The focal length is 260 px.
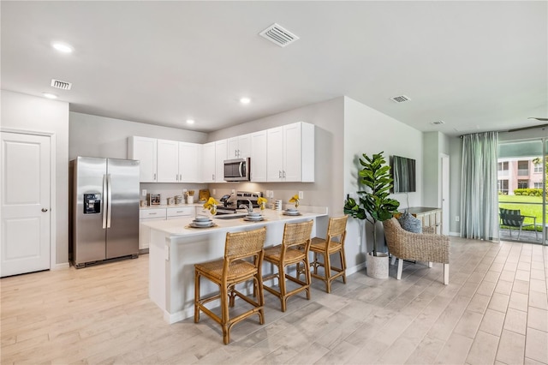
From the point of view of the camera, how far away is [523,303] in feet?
9.92

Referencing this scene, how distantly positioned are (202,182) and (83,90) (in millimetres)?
2978

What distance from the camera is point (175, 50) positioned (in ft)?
8.48

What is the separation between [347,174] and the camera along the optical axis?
3.93 m

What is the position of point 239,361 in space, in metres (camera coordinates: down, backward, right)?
(1.37, -2.03, -0.27)

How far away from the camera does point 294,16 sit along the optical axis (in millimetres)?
2061

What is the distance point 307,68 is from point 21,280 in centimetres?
475

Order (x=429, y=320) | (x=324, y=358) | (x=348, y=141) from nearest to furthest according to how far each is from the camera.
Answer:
(x=324, y=358), (x=429, y=320), (x=348, y=141)

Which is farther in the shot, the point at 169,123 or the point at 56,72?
the point at 169,123

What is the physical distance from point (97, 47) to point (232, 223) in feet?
7.22

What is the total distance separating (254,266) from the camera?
102 inches

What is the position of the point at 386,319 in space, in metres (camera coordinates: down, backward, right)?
(1.37, -2.65, 1.13)

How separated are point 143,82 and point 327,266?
3.31 metres

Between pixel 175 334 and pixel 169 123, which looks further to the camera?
pixel 169 123

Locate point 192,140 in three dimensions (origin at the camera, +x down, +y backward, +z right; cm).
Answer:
(-101, -642, -198)

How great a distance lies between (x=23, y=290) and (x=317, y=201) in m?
4.06

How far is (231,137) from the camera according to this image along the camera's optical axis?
18.9 ft

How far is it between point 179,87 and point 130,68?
2.24ft

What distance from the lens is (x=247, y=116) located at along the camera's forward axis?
5.08 meters

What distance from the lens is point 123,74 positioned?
3133 mm

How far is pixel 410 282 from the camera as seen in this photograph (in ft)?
12.0

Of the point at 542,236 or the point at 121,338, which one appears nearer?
the point at 121,338

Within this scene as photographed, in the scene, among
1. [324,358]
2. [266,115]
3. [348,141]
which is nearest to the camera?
[324,358]
